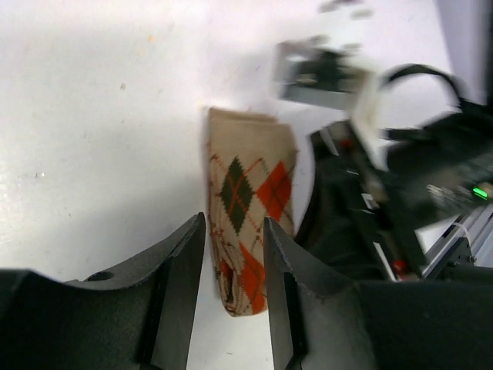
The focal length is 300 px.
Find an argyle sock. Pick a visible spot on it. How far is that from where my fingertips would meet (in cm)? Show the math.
Where the fingertips would meet: at (233, 222), depth ≈ 14.9 cm
Argyle sock: at (252, 149), depth ≈ 23.9 cm
Forward = object depth − fingertip depth = 23.9 − 14.9 = 9.0 cm
Right of the fingertips ≈ 1.1 cm
Down from the fingertips ≈ -4.7 cm
Total distance = √(forward² + right² + down²) = √(9.0² + 1.1² + (-4.7)²) = 10.2 cm
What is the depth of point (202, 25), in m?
0.24
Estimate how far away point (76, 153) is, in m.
0.18
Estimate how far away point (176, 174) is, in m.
0.21
